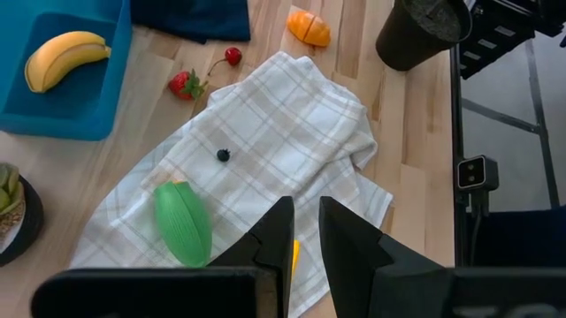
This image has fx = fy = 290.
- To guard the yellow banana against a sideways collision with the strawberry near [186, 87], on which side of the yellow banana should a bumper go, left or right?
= right
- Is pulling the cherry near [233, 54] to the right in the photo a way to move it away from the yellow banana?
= yes
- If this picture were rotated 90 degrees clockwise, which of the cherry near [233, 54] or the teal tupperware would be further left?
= the teal tupperware
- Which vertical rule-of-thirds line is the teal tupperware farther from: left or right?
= right
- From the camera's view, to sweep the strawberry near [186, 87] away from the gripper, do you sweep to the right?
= no
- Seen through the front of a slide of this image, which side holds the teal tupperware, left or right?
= left
